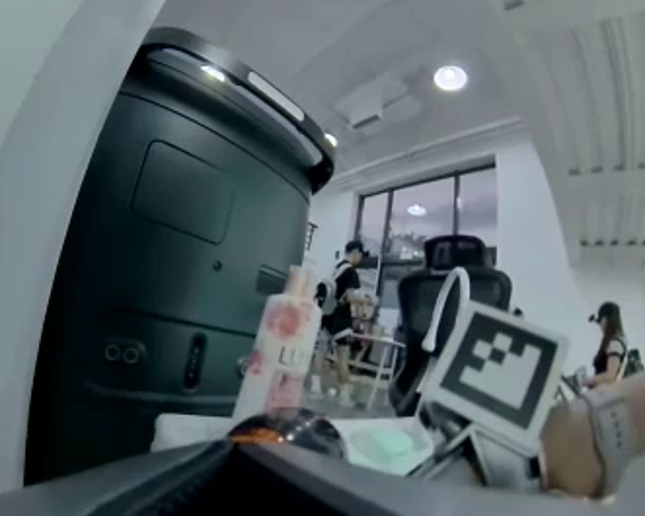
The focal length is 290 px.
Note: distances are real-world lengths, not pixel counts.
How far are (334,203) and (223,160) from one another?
23.430ft

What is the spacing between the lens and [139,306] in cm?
33.9

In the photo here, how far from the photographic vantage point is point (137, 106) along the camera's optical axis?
359 millimetres

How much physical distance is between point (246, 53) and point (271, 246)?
5.650 metres

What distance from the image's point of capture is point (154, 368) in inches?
13.62

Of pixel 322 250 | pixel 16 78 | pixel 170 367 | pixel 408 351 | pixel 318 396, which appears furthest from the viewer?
pixel 322 250

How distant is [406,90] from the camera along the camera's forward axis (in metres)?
5.176

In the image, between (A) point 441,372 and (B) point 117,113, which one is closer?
(A) point 441,372

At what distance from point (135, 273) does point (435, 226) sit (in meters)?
6.167

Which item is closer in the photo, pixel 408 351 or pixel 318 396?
pixel 408 351

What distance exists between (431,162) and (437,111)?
3.156 ft

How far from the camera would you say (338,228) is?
7296 millimetres

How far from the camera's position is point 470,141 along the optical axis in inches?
217.34

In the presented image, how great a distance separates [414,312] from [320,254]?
5949 millimetres

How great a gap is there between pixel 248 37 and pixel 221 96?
536.3cm

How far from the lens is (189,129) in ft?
1.383

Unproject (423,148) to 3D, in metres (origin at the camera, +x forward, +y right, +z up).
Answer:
(5.962, 2.055, 2.146)

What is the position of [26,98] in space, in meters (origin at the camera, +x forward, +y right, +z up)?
(0.063, -0.096, 0.062)

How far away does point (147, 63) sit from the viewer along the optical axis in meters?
0.369

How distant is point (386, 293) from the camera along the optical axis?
6245mm

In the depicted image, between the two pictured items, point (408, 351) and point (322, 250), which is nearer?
point (408, 351)

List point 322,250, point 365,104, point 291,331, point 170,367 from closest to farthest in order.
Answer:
point 291,331 < point 170,367 < point 365,104 < point 322,250

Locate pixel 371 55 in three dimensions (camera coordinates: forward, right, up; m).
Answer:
(4.672, 0.972, 3.347)
